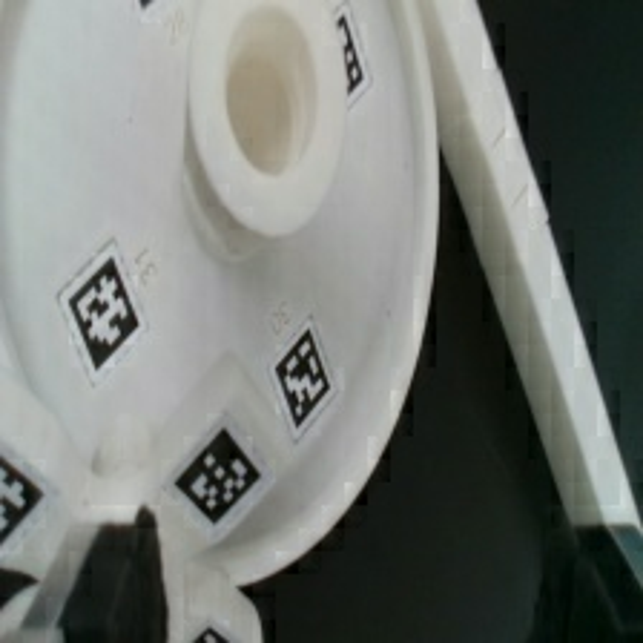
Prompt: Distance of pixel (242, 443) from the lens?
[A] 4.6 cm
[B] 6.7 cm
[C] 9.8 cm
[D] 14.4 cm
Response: [D]

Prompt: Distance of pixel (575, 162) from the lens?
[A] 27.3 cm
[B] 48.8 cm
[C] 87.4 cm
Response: [A]

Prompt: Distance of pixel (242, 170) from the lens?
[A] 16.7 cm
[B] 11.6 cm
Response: [B]

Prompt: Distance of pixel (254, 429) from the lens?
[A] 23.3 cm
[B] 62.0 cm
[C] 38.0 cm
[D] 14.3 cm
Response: [D]

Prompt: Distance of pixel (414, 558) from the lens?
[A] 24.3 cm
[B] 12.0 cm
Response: [A]

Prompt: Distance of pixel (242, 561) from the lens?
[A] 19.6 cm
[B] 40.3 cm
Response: [A]

